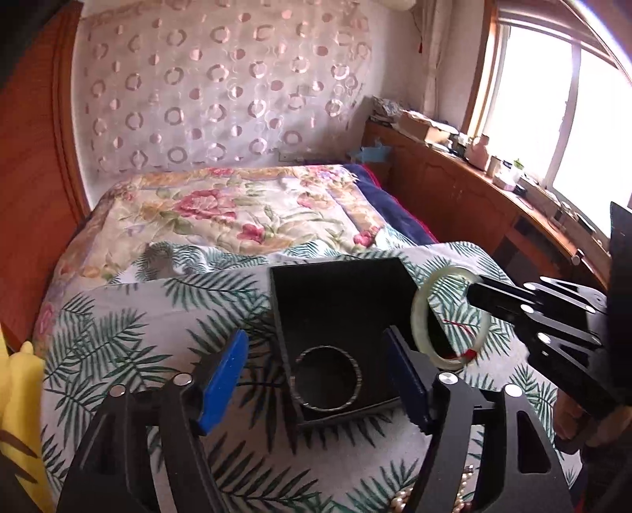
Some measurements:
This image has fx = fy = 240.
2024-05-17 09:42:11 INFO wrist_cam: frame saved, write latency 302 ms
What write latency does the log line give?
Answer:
302 ms
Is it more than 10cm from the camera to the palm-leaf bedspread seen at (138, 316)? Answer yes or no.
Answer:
yes
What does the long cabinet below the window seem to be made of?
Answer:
It seems to be made of reddish-brown wood.
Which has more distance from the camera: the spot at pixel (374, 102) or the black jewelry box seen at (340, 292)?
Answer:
the spot at pixel (374, 102)
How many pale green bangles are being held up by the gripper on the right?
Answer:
Just one
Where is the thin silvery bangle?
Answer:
It is inside the open black box on the bed.
